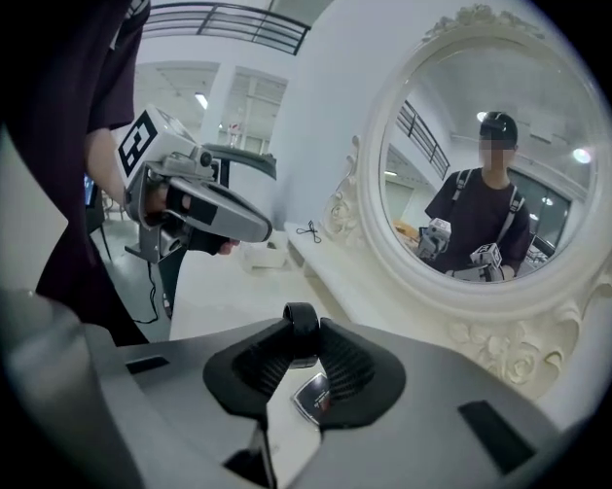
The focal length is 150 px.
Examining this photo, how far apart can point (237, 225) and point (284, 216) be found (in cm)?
85.9

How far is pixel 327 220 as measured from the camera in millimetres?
492

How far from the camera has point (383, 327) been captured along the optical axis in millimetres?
218

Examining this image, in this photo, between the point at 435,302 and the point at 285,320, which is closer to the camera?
the point at 285,320

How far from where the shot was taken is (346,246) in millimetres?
406

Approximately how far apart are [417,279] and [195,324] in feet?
1.338

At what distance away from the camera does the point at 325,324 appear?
0.097m

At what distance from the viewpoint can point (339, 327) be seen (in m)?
0.090

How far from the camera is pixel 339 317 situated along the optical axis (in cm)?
32.2

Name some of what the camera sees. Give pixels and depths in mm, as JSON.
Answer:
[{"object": "short black tube", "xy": [302, 330], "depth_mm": 101}]

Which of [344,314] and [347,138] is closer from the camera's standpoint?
[344,314]

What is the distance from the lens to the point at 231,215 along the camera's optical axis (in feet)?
0.408

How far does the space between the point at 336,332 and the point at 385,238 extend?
0.263 meters

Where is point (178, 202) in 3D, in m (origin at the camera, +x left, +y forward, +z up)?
(0.121, 0.113, 0.040)

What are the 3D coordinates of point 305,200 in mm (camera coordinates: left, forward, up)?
(5, 721, 219)

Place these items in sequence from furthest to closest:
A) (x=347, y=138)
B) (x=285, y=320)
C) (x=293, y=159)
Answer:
(x=293, y=159) → (x=347, y=138) → (x=285, y=320)

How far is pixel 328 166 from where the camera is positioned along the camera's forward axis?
0.550 meters

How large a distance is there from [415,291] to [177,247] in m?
0.377
